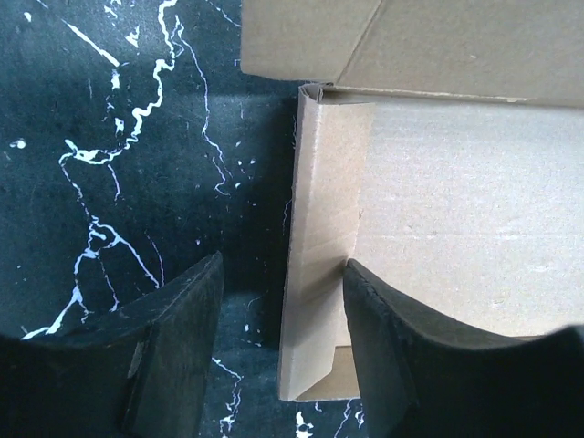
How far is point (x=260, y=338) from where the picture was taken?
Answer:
18.0 centimetres.
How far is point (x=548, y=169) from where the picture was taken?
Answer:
16.1 centimetres.
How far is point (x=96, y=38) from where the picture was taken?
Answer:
11.5 centimetres.
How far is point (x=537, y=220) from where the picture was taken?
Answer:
17.1 centimetres.
